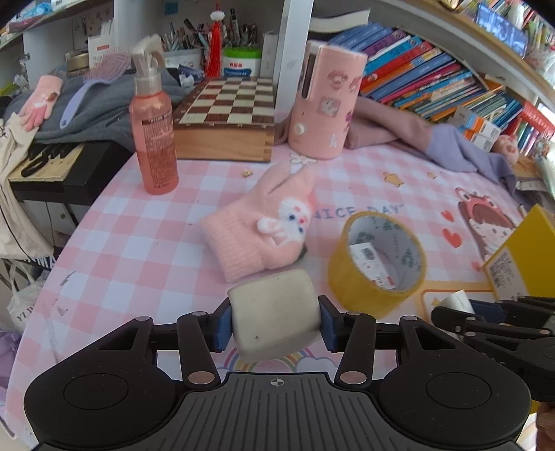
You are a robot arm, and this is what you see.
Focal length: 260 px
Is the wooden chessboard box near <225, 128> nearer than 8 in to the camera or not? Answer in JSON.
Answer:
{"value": false}
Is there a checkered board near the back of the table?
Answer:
Yes, there is.
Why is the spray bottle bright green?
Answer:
It isn't green; the spray bottle is pink.
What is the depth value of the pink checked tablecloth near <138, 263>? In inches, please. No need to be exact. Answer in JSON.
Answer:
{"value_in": 8}
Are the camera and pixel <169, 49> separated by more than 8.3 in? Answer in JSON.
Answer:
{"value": true}
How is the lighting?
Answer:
The scene is brightly lit, with daylight coming from the window side.
